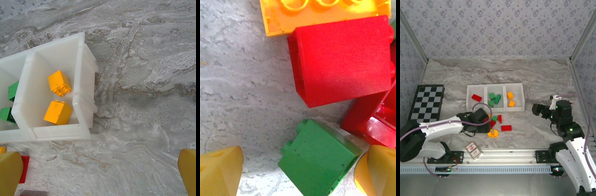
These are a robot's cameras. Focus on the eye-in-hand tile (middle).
Let me know if the green brick @ (x=317, y=159) or the orange brick @ (x=326, y=3) is nearer to the fingertips.
the green brick

